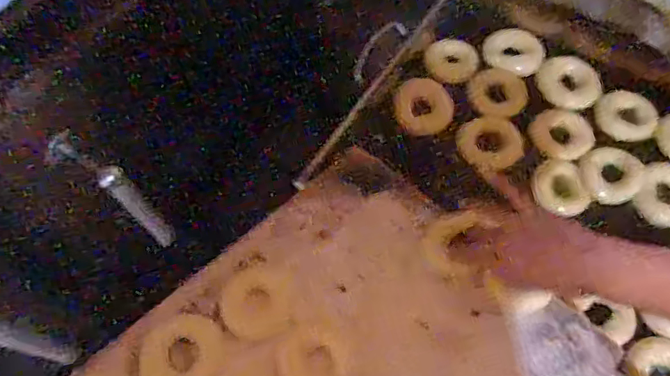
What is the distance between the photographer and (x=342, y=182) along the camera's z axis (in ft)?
2.507

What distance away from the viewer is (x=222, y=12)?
71.2 cm

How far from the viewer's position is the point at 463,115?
89.9 cm

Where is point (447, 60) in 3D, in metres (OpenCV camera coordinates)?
(0.190, -0.215, 0.930)

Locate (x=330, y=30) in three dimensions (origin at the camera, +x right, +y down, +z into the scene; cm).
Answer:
(-0.7, -22.8, 80.2)

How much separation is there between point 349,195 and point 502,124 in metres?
0.310

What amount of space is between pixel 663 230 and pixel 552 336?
298mm

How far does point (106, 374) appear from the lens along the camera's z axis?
608 millimetres

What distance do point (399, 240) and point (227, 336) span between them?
0.242 m

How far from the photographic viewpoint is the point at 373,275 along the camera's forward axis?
27.37 inches

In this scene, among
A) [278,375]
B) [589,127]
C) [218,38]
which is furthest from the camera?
[589,127]

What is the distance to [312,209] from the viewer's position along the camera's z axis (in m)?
0.741

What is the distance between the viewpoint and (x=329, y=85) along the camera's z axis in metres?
0.802

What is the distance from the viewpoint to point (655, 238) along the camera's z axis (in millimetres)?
812

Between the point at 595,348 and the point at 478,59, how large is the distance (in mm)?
501

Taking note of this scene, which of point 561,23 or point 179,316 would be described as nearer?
point 179,316

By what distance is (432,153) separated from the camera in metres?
0.870

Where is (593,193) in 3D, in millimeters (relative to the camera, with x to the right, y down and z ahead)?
(392, 8, 837)

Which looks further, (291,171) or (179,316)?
(291,171)

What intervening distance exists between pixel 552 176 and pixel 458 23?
30.7 centimetres

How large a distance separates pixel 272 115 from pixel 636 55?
24.48 inches

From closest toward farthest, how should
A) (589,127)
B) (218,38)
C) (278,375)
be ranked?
(278,375) < (218,38) < (589,127)
